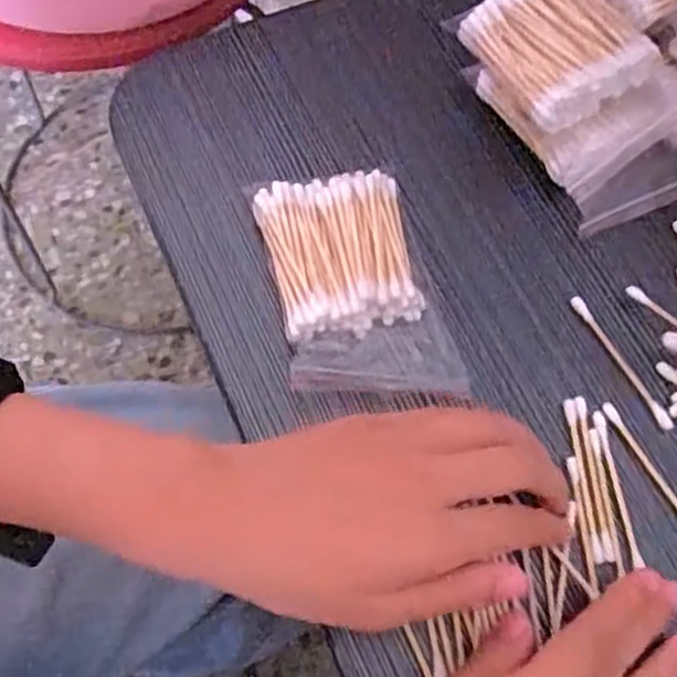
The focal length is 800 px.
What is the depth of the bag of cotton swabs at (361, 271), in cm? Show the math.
Opposite edges: (337, 176), (386, 397)
True size: about 10.4 cm
Apparent size = sqrt((386 - 337)^2 + (397 - 176)^2) = 226 px
Distance from the camera = focal length * true size / apparent size = 800 * 10.4 / 226 = 36.8 cm
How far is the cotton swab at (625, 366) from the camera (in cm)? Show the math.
Opposite edges: (572, 298), (671, 430)
True size: about 7.5 cm
Apparent size = sqrt((671 - 572)^2 + (430 - 298)^2) = 165 px
Distance from the camera = focal length * true size / apparent size = 800 * 7.5 / 165 = 36.4 cm
